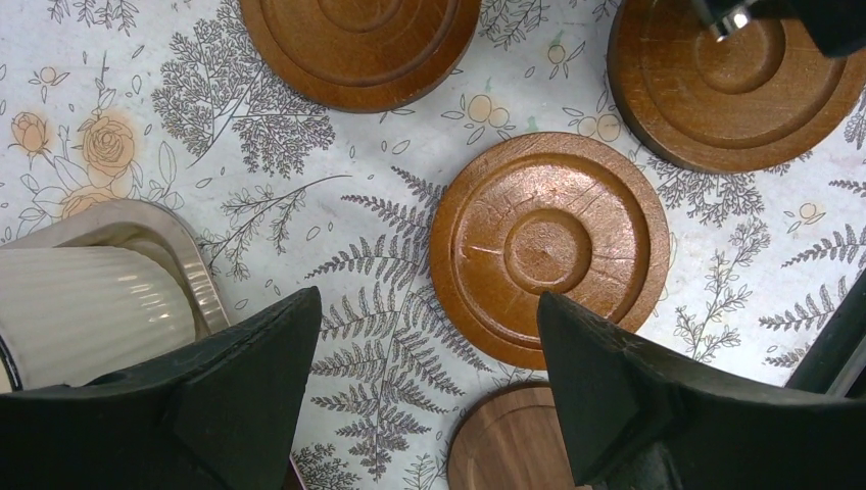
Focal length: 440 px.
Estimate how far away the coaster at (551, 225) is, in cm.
20.0
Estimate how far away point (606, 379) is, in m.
0.09
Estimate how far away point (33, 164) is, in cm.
21.6
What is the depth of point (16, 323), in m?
0.13
